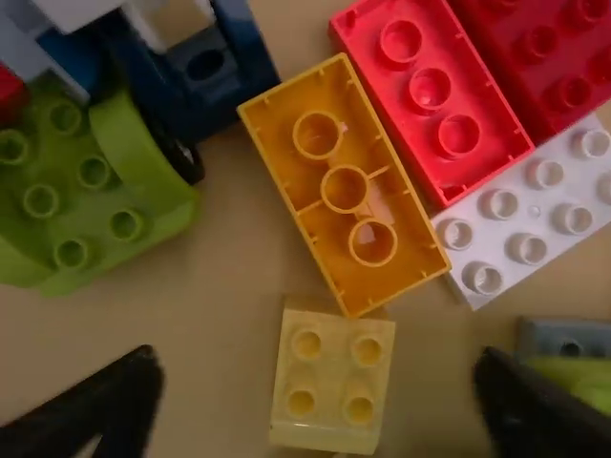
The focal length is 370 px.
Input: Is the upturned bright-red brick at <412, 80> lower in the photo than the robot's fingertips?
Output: no
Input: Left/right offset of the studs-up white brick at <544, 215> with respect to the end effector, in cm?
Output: right by 7.1 centimeters
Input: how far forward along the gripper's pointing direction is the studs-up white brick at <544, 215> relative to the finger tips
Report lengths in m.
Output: 0.036 meters
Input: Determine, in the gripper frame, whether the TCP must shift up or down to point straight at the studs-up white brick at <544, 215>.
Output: up
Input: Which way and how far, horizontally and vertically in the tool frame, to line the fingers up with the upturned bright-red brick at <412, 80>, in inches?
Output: right by 1.2 inches; up by 2.5 inches
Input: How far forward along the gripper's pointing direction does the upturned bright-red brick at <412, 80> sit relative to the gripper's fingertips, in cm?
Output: 5.0 centimeters
